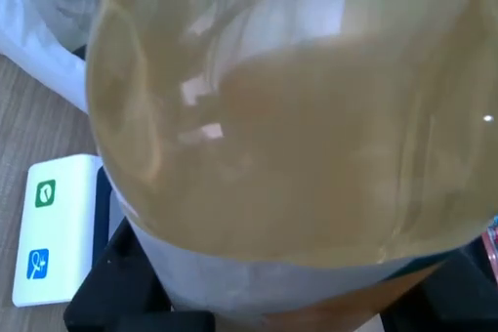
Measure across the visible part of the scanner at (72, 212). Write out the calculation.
Actual span ≈ 9.5 cm
Endpoints: (60, 302), (80, 154)
Span in pixels = √((80 - 60)² + (302 - 154)²) = 149 px
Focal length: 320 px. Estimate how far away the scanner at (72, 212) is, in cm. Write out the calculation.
Distance from the camera = focal length · actual span / span in pixels = 320 · 9.5 / 149 = 20.4 cm
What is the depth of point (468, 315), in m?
0.07
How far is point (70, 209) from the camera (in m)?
0.21
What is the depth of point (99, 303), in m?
0.07
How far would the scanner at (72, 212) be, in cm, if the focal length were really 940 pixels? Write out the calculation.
Distance from the camera = focal length · actual span / span in pixels = 940 · 9.5 / 149 = 59.9 cm
